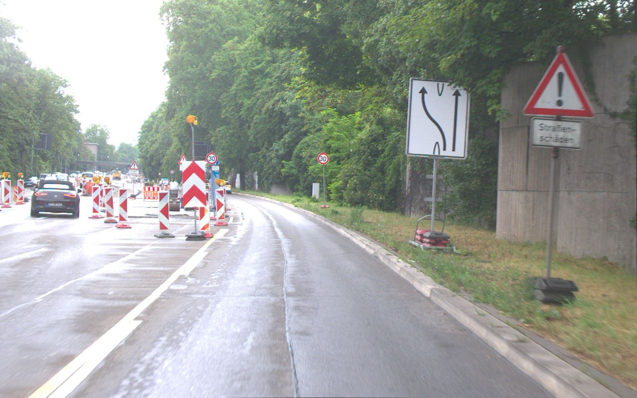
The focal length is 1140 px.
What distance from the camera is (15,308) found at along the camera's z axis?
1319 centimetres

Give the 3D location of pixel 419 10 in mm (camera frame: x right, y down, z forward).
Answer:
(2305, -4103, 25420)

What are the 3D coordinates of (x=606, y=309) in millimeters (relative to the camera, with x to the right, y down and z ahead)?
(3062, 1201, 12001)

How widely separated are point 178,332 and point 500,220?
22.5 metres

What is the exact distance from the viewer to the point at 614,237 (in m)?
21.8

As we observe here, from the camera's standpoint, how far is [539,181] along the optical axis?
26.4 metres

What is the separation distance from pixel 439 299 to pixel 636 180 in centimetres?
827

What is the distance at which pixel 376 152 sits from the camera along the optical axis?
62.1 metres

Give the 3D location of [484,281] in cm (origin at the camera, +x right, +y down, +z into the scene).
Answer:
(229, 117, 1548)

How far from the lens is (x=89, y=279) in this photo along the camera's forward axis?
17.0 m

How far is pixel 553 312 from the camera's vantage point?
37.0ft

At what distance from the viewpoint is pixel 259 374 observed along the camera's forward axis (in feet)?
29.4

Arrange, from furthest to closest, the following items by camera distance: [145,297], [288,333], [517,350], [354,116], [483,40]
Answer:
[354,116] → [483,40] → [145,297] → [288,333] → [517,350]

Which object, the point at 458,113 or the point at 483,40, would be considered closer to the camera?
the point at 483,40

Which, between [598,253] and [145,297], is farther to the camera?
[598,253]

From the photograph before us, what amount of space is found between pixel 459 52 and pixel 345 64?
25.7 metres

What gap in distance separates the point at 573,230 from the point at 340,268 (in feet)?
18.8

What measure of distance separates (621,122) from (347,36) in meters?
26.7

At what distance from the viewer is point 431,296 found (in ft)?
50.2

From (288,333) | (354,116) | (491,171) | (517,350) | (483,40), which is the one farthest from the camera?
(354,116)

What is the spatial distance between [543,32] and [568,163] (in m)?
4.15

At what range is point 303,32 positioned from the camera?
45.0 meters

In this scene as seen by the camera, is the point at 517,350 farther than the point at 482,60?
No
